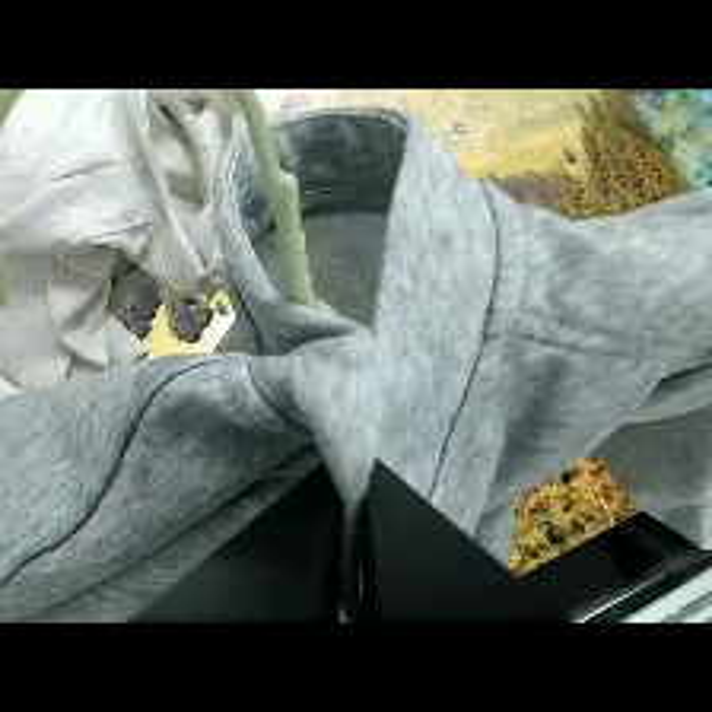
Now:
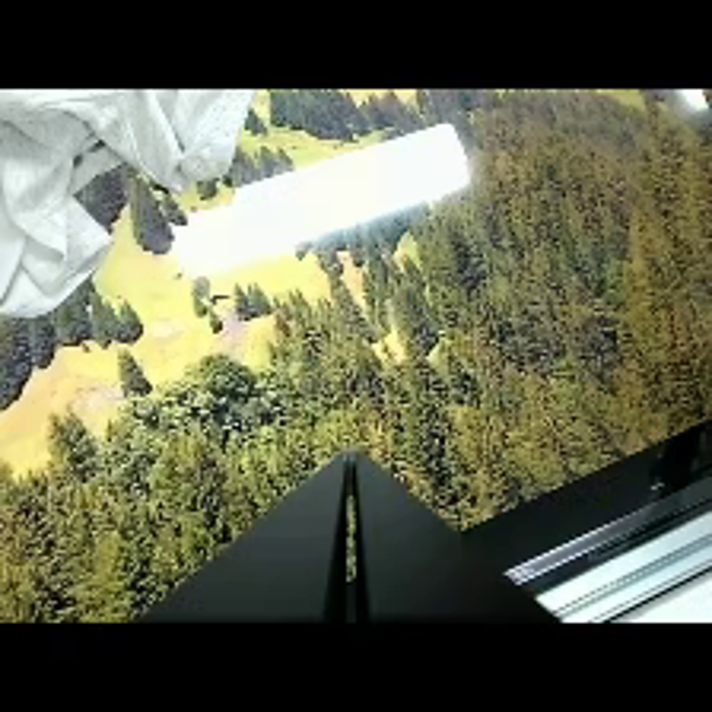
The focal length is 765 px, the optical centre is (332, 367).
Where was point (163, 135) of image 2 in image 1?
[187, 254]
